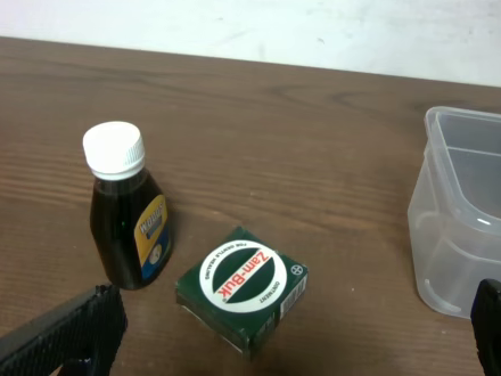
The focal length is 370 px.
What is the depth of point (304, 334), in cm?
23.9
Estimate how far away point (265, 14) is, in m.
0.539
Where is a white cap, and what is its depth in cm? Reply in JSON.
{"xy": [113, 140], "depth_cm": 20.1}
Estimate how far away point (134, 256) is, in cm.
23.3
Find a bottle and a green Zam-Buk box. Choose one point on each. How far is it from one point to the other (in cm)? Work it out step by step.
Bottle: pixel (129, 210), depth ≈ 21.5 cm
Green Zam-Buk box: pixel (239, 289), depth ≈ 23.1 cm
Difference across the image ≈ 8.1 cm
Depth difference = 23.1 − 21.5 = 1.6 cm
Distance = √(difference across the image² + depth difference²) = √(8.1² + 1.6²) = 8.3 cm
